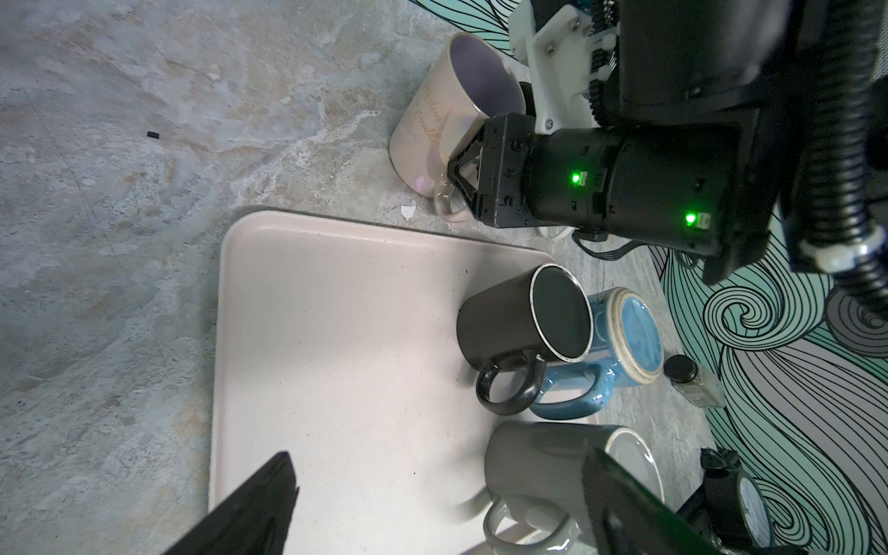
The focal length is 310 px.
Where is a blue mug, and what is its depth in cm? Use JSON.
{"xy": [624, 359], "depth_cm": 26.8}
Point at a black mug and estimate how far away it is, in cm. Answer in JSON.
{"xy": [525, 322], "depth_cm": 24.9}
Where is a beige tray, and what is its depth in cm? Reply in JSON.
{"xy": [347, 376], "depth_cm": 24.6}
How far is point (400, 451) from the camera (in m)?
0.25
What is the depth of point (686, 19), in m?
0.11
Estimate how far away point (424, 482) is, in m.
0.26
